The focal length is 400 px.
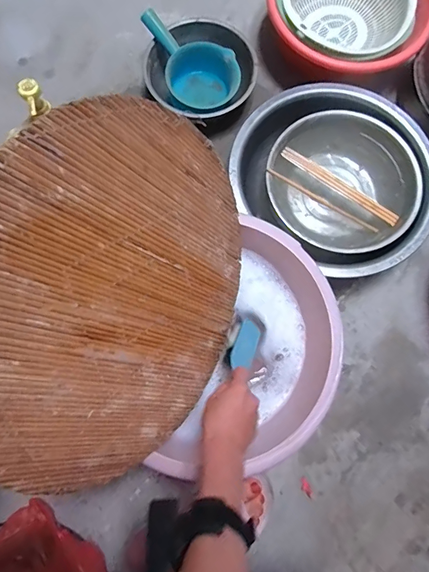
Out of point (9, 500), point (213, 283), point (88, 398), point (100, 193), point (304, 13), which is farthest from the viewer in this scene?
point (304, 13)

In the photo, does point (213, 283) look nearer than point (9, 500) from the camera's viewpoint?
Yes

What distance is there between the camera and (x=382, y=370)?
0.72 metres

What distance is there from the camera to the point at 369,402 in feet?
2.35

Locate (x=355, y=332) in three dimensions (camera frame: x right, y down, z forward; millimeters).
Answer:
(253, 81, 742)

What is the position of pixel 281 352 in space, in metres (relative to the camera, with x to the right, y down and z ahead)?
(0.108, 0.106, 0.666)

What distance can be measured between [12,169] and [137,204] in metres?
0.14

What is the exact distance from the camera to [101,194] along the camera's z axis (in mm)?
387

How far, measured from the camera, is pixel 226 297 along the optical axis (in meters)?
0.61

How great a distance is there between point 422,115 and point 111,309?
2.419ft

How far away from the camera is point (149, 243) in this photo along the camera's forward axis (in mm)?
455

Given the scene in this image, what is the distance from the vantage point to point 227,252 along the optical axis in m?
0.59

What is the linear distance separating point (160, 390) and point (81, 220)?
255 millimetres

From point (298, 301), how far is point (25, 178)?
47.8cm

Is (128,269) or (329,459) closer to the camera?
(128,269)

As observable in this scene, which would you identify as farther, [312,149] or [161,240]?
[312,149]

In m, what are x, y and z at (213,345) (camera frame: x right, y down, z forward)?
(-0.002, 0.088, 0.611)

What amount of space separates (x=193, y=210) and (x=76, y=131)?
189 millimetres

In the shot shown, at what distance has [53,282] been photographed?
0.37 metres

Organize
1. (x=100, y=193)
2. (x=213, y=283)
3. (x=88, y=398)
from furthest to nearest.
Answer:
(x=213, y=283)
(x=88, y=398)
(x=100, y=193)

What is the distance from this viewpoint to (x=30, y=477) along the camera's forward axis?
0.40 metres

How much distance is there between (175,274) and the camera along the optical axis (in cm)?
50.2

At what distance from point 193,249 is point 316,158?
39.1cm
